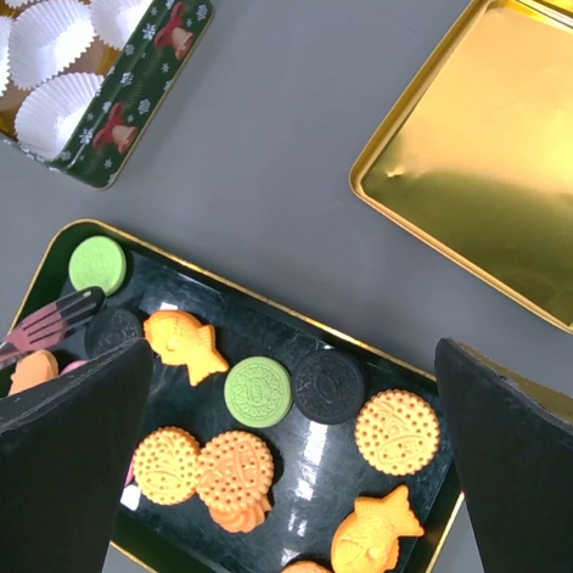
To set a cup down right next to the white paper cup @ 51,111, which side of the image should it go on, right or left?
Answer: left
An arm moving in from the image's right side grabs the first object it reaches horizontally. Which is it, the orange cookie @ 397,427 or the white paper cup?
Answer: the orange cookie
Pushing the orange cookie @ 397,427 from its left side in the image, would it travel toward the edge or the middle of the photo?
Answer: the edge
If a printer prints this photo starting from its top edge, which of the green cookie @ 257,391 or the white paper cup gets printed first?
Answer: the white paper cup
